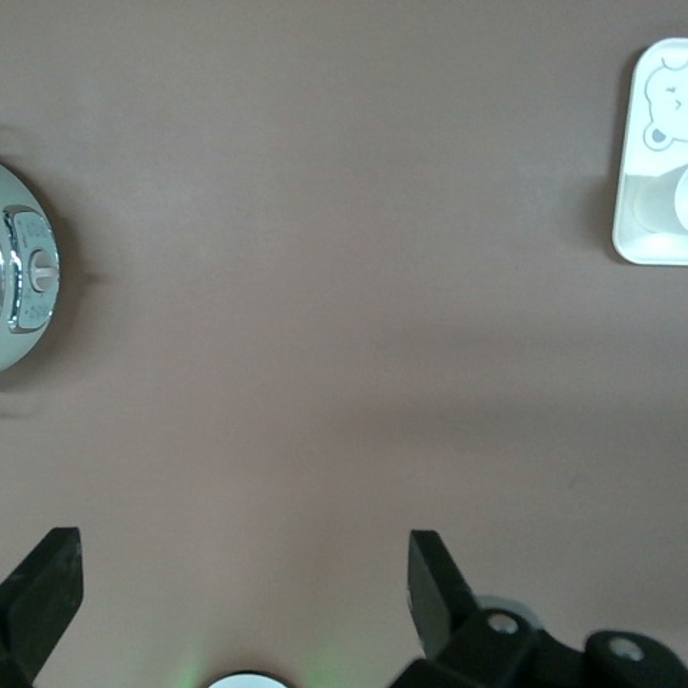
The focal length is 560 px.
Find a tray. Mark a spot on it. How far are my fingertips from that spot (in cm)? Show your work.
Where the fingertips would meet: at (244, 560), depth ≈ 16.4 cm
Tray: at (650, 231), depth ≈ 57.5 cm
Forward = object depth - fingertip depth = 57.5 - 16.4 = 41.1 cm
Right of the fingertips ≈ 39.7 cm
Down from the fingertips ≈ -18.6 cm
Straight-line distance = sqrt(forward^2 + right^2 + down^2) = sqrt(41.1^2 + 39.7^2 + (-18.6)^2) = 60.1 cm
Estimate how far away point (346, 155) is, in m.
0.585
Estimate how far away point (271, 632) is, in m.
0.682
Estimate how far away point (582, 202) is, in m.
0.584
